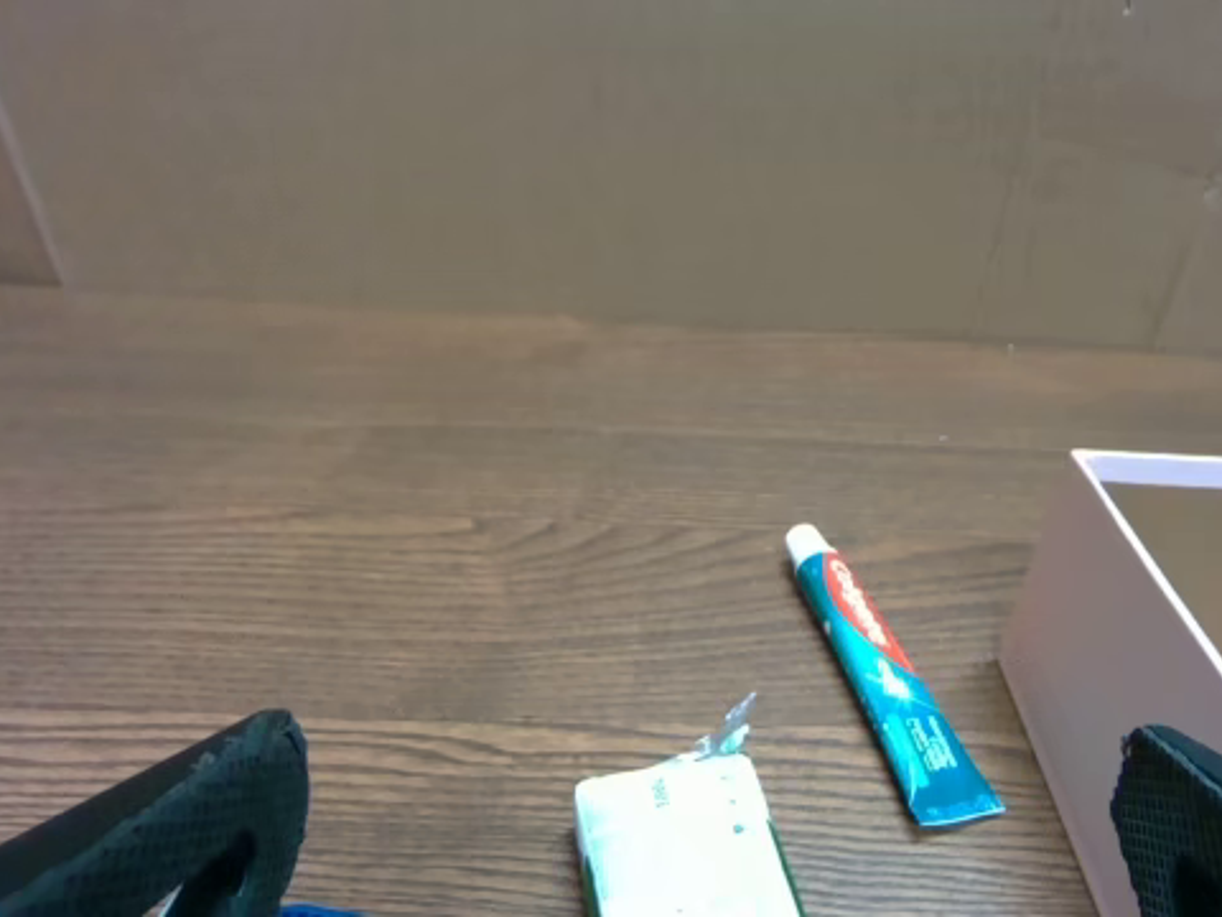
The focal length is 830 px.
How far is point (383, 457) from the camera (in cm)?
43.4
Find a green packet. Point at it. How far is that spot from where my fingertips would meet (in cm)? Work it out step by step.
Where the fingertips would meet: at (709, 754), depth ≈ 9.5 cm
Green packet: at (673, 818), depth ≈ 24.0 cm
Ahead = object depth - fingertip depth = 24.0 - 9.5 = 14.5 cm
Right of the fingertips ≈ -1.2 cm
Down from the fingertips ≈ 7.0 cm
Total distance = √(ahead² + right² + down²) = √(14.5² + (-1.2)² + 7.0²) = 16.1 cm
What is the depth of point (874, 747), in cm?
30.1
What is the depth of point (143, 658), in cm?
30.8
